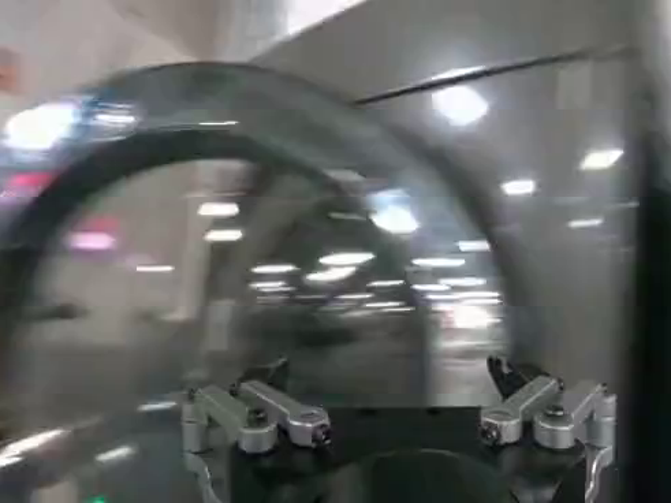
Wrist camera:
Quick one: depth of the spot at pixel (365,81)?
55.6 centimeters

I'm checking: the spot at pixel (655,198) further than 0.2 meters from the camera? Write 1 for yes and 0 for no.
1

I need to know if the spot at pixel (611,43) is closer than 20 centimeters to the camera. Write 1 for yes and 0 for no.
0

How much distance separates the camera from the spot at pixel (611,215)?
37.5 centimeters

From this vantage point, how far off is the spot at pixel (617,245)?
37.0 centimeters

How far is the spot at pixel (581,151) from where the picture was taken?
39.3 centimeters

